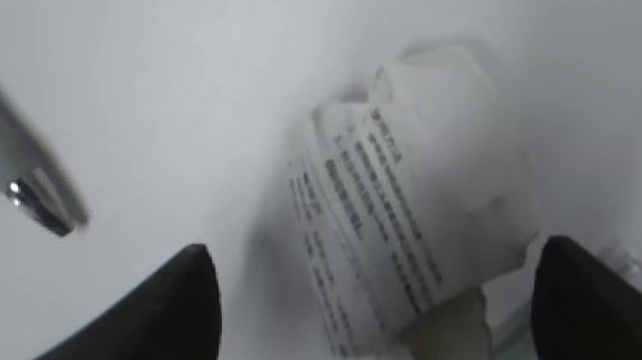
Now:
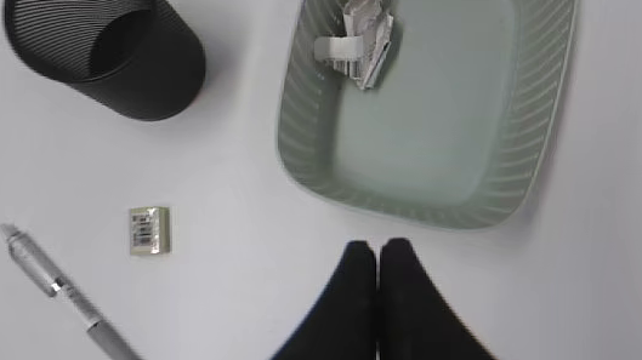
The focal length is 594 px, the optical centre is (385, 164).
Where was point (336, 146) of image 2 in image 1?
out of view
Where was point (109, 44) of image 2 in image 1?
out of view
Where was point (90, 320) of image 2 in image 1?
out of view
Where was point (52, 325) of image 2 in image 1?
out of view
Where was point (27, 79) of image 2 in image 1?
out of view
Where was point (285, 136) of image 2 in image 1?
out of view
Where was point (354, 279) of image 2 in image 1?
on the gripper
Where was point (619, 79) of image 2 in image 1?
out of view
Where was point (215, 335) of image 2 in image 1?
[273, 71]
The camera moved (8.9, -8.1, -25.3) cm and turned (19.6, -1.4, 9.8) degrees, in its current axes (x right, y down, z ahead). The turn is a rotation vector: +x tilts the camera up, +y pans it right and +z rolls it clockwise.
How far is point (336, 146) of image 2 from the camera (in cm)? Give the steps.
Match in image 1: out of view, so can't triangulate
Depth by eye ≈ 39.9 cm
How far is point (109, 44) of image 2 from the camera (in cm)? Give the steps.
Match in image 1: out of view, so can't triangulate
Depth by eye ≈ 39.6 cm
